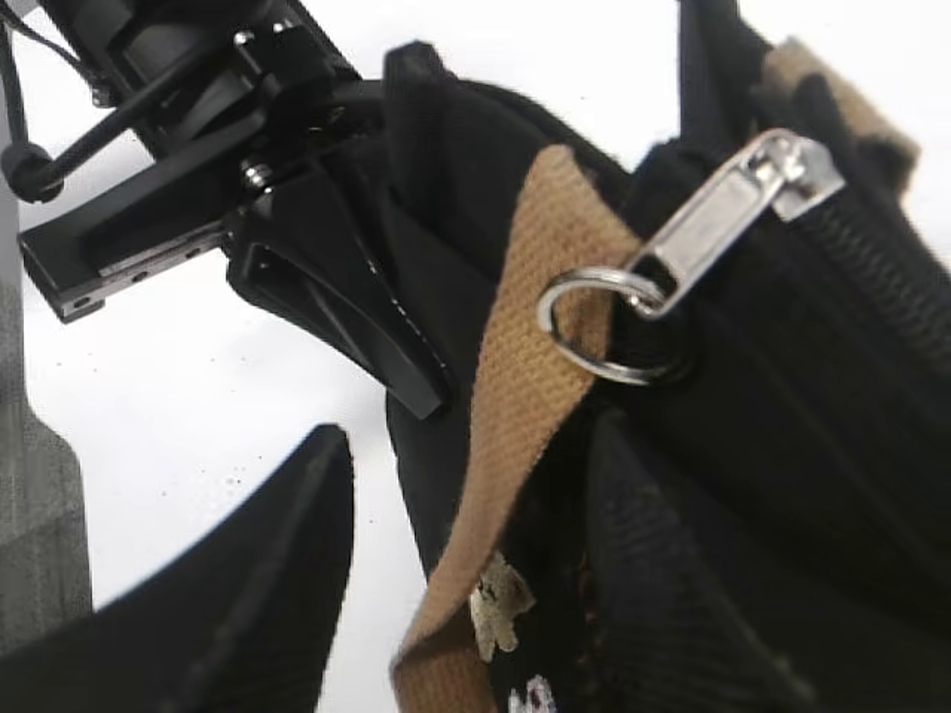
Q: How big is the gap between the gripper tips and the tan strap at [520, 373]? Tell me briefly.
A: roughly 3.5 cm
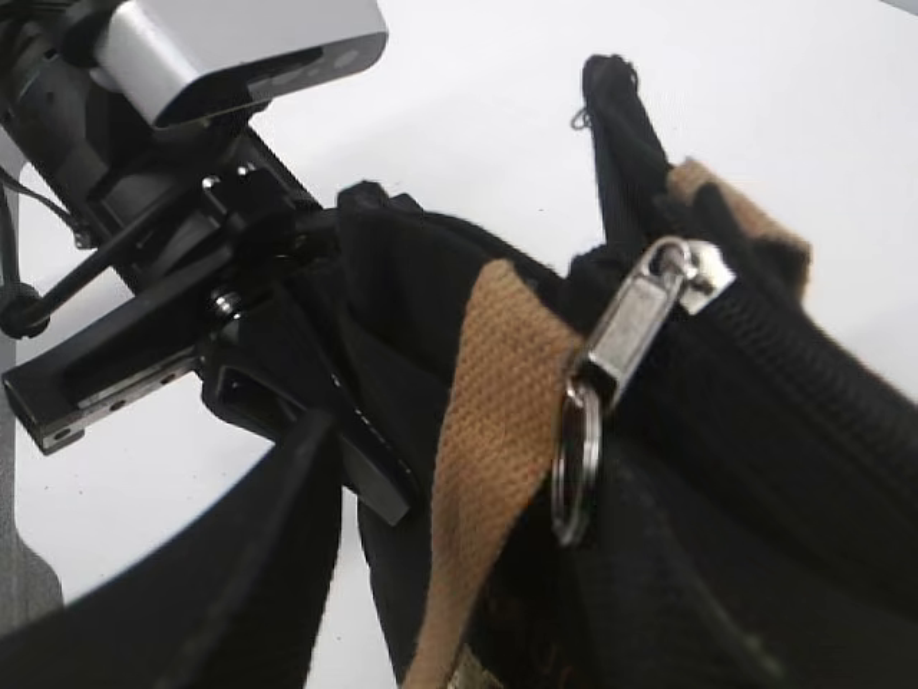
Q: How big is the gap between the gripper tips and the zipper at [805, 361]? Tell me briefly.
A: roughly 5.8 cm
